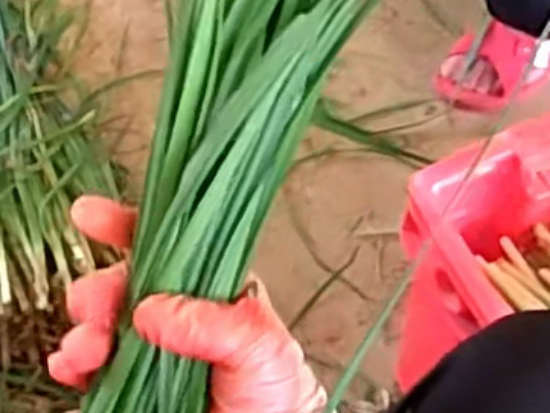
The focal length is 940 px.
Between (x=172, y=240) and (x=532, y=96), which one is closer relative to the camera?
(x=172, y=240)

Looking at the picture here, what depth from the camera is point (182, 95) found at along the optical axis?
1.371 ft

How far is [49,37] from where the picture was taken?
3.767 ft

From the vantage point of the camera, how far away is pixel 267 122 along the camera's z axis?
437 mm

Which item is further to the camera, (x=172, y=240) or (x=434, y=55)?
(x=434, y=55)

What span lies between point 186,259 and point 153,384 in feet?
0.192

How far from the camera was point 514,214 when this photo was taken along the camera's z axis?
2.377ft

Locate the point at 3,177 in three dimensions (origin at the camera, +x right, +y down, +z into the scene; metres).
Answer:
(-0.271, -0.029, 0.919)

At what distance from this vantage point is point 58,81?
3.647ft

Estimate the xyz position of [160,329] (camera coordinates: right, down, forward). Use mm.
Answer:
(-50, 54, 410)

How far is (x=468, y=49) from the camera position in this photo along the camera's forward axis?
3.671 feet

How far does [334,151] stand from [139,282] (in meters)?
0.676

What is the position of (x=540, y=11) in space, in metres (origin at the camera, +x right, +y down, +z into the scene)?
(0.238, -0.176, 0.849)

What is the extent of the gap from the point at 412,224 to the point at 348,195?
359 millimetres

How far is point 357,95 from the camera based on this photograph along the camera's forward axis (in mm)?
1120

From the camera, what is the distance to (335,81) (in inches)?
44.32

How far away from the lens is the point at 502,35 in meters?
1.115

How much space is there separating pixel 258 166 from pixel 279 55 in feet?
0.174

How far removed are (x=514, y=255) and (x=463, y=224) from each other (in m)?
0.043

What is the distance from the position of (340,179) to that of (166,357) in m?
0.656
